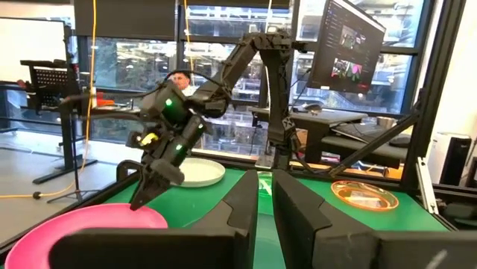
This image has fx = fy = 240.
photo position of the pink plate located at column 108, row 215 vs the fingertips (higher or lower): Lower.
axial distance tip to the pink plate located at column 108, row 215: 10 in.
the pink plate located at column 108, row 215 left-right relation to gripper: Left.
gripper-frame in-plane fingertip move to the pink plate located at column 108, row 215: Left: 10 in, down: 9 in.
